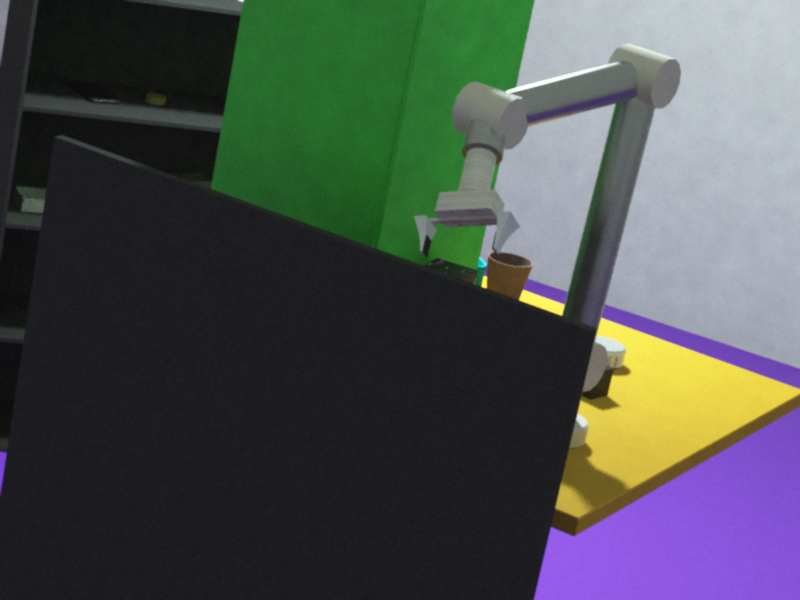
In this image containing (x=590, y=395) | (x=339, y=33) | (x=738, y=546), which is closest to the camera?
(x=339, y=33)

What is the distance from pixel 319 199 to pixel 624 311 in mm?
3438

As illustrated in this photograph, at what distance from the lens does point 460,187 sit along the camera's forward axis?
3.155m

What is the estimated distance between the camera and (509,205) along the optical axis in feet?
22.796

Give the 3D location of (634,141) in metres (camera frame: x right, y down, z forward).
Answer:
(0.354, -0.239, 3.338)

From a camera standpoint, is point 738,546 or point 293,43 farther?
point 738,546

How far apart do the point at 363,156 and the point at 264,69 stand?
24.1cm

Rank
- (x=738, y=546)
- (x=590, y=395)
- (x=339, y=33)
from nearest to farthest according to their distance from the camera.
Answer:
(x=339, y=33) < (x=590, y=395) < (x=738, y=546)

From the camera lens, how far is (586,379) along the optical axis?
3433mm

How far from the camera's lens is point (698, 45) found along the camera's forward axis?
6571mm

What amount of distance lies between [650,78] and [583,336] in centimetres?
50.1

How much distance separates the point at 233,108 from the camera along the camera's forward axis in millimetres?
3588

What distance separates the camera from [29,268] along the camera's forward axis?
5.048 m

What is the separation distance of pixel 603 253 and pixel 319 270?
18.58 inches

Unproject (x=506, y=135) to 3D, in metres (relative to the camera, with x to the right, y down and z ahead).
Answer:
(0.154, -0.238, 3.201)

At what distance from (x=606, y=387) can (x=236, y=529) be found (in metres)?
0.739

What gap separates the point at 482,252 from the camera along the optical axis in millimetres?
7021

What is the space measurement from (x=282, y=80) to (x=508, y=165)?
3.450 meters

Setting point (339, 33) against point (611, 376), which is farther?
point (611, 376)

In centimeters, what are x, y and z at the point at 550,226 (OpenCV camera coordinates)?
(47.0, -22.9, 689.8)

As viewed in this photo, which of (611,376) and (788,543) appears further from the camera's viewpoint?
(788,543)

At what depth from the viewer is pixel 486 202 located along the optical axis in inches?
122.69

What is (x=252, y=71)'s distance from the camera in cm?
355.3
